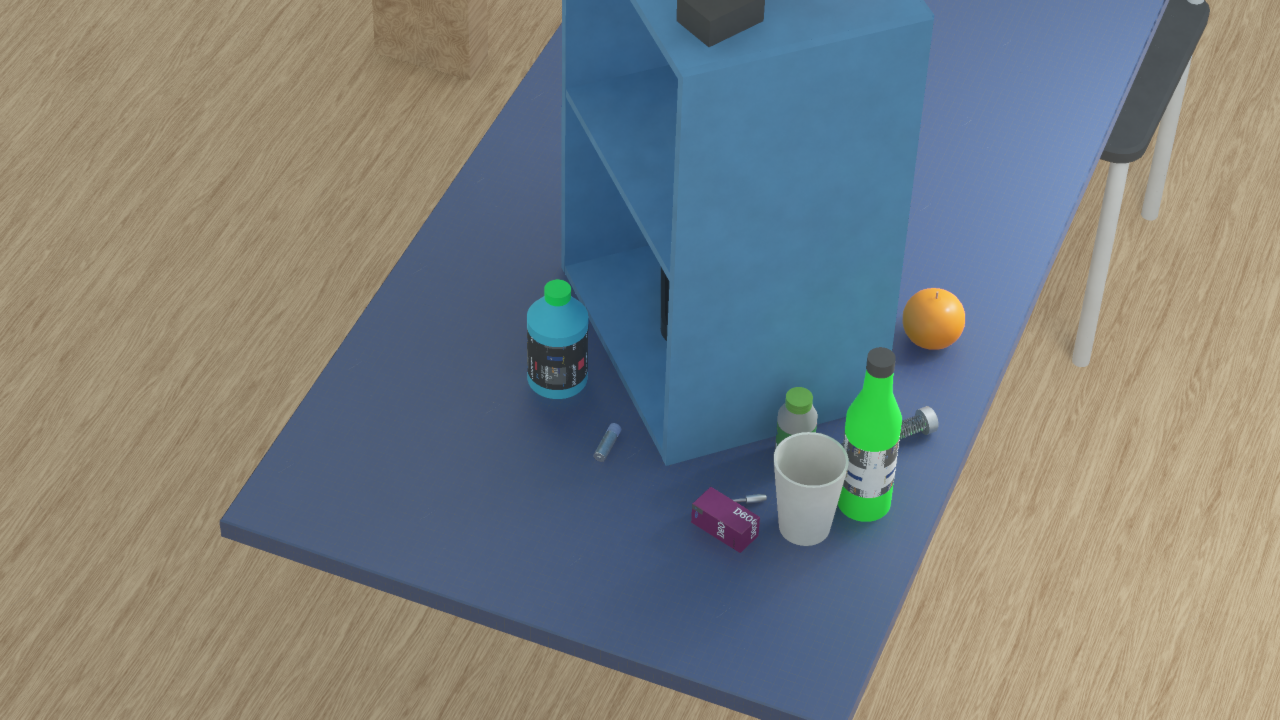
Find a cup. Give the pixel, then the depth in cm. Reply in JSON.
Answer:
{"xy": [808, 485], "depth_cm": 293.9}

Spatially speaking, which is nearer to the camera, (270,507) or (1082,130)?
(270,507)

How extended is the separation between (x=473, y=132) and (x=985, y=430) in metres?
1.071

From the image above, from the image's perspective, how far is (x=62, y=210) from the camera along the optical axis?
15.008 feet

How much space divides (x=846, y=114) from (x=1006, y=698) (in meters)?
1.353

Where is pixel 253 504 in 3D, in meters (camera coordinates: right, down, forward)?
(-0.429, 0.160, 3.048)

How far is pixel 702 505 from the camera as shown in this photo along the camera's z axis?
3018 mm

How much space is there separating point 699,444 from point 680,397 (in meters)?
0.090

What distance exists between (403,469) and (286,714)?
35.00 inches

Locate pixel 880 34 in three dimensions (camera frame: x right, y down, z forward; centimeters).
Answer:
(24.1, -32.6, 275.5)

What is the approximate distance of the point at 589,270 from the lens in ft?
10.840

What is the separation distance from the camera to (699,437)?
3.089 m

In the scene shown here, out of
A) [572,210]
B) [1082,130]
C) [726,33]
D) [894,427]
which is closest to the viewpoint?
[726,33]

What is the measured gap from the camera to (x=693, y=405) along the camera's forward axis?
304.7 centimetres

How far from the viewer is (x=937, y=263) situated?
3.344 meters

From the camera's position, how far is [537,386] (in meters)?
3.168

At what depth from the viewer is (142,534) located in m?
4.086
